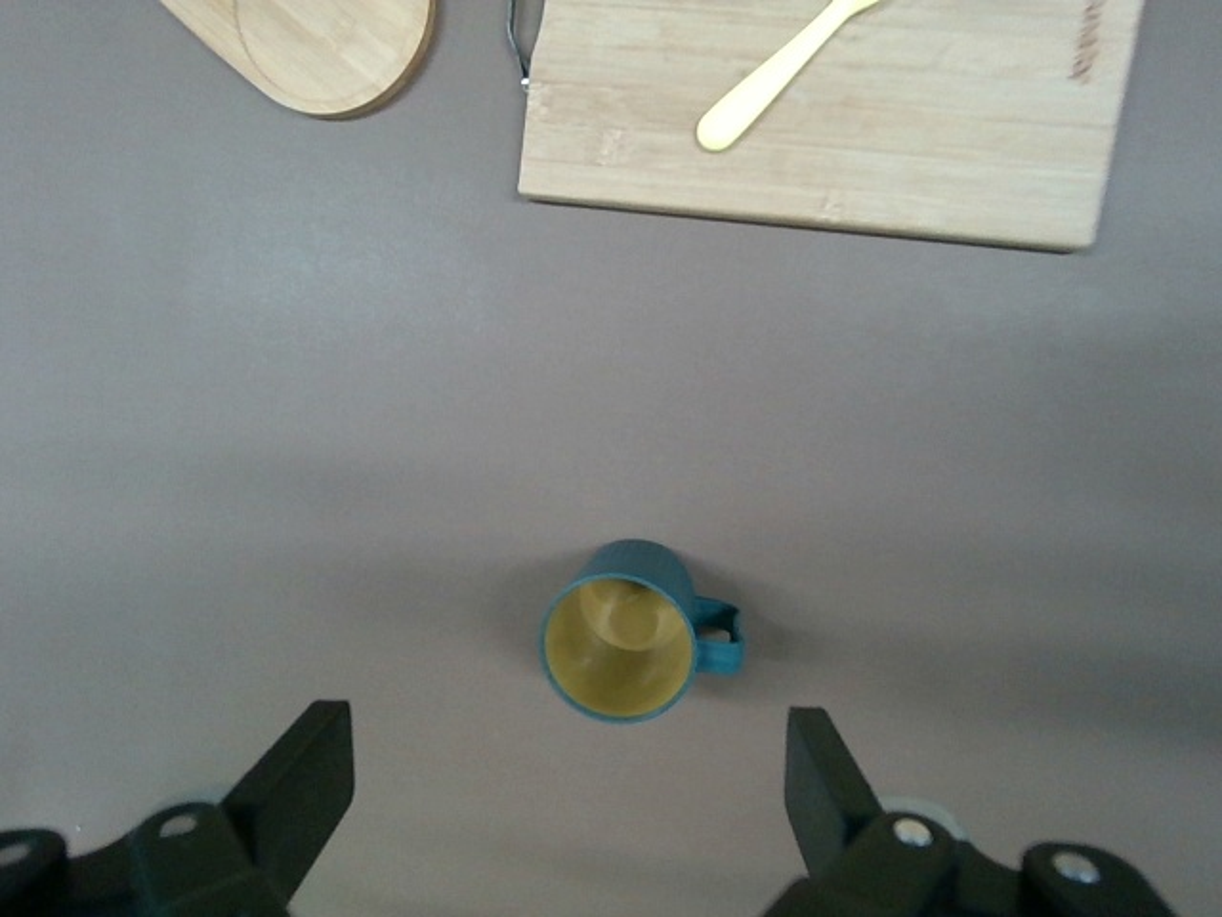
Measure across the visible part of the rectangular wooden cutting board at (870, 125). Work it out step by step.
Real size ~ 32.9 cm
Edges: (526, 125), (1116, 125)
Size in pixels = 1116 - 526 = 590 px
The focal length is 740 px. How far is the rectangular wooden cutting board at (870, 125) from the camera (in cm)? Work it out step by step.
Depth = focal length * real size / size in pixels = 740 * 32.9 / 590 = 41.3 cm
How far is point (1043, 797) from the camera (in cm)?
46.2
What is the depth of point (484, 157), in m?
0.462
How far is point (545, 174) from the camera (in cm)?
44.2
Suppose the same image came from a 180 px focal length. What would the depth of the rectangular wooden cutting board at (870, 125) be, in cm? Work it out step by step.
Depth = focal length * real size / size in pixels = 180 * 32.9 / 590 = 10.0 cm
